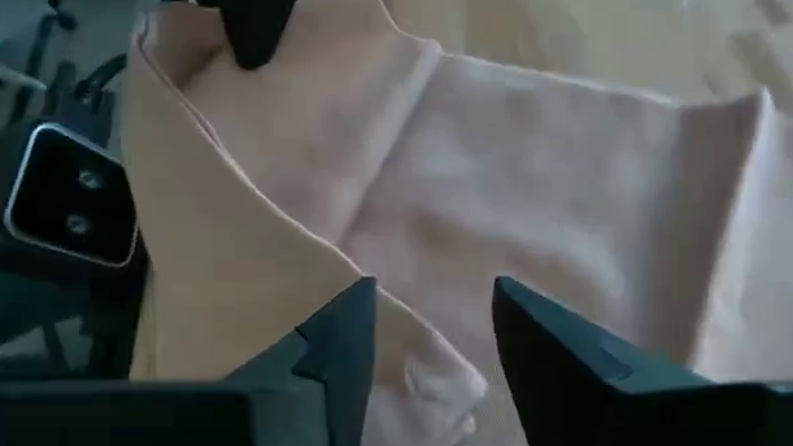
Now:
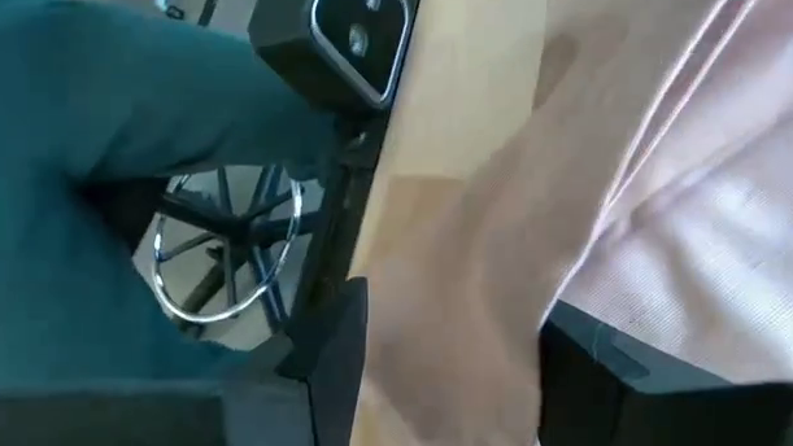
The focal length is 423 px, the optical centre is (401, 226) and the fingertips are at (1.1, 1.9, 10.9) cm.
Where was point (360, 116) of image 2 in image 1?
[115, 280]
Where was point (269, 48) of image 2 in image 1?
out of view
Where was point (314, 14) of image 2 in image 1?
[10, 217]
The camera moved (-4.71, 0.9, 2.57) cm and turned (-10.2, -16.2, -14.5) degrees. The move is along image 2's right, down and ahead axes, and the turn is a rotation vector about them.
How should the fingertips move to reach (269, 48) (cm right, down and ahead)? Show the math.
Same point in image 1: out of view, so can't triangulate
Depth ≈ 12.7 cm
Right of the camera = (x - centre x) * depth / focal length = (269 - 401) * 12.7 / 423 = -4.0 cm
Down from the camera = (y - centre y) * depth / focal length = (48 - 226) * 12.7 / 423 = -5.3 cm
Offset = (right, down, depth) - fingertips = (-4.0, -5.3, 12.7) - (1.1, 1.9, 10.9) = (-5.1, -7.2, 1.8) cm
If I closed now, would that point be between the fingertips? no
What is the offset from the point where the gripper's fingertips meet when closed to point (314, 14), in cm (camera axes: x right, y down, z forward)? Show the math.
Same point in image 1: (10, 217)
Lens distortion: small
Corrected for the turn = (10, 217) rotated by (10.2, 16.2, 14.5) degrees = (200, 79)
Parallax in x = 200 - 314 = -114 px
Pixels from centre = 200 - 401 = -201 px
Depth = (focal length * move right - pixels from centre * move ahead) / parallax = (423 * (-4.71) - (-201) * 2.57) / (-114) = (-1992.33 - (-516.57)) / (-114) = -1475.76 / (-114) = 12.9 cm
Right of the camera = (x - centre x) * depth / focal length = (314 - 401) * 12.9 / 423 = -2.7 cm
Down from the camera = (y - centre y) * depth / focal length = (14 - 226) * 12.9 / 423 = -6.5 cm
Offset = (right, down, depth) - fingertips = (-2.7, -6.5, 12.9) - (1.1, 1.9, 10.9) = (-3.8, -8.4, 2.0) cm
If I closed now, would that point be between the fingertips? no
